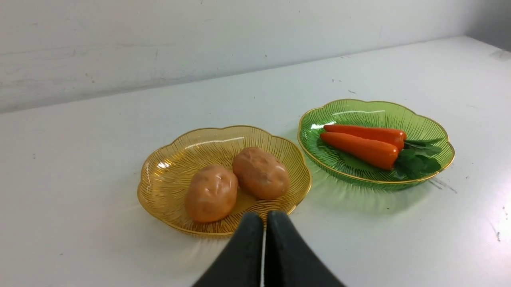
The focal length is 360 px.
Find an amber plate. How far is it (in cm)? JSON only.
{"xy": [206, 146], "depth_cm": 59.6}
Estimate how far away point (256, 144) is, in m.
0.600
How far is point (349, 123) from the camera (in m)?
0.677
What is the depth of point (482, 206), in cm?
54.4
